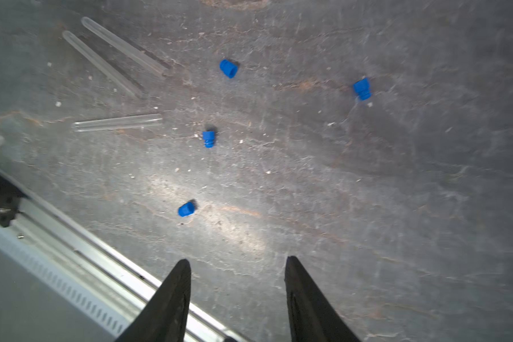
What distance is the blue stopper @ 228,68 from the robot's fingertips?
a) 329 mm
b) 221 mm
b
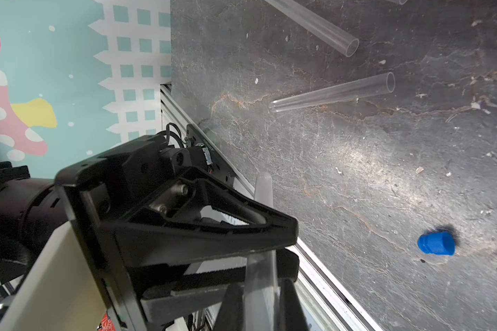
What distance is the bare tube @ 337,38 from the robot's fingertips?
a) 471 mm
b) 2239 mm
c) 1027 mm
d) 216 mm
d
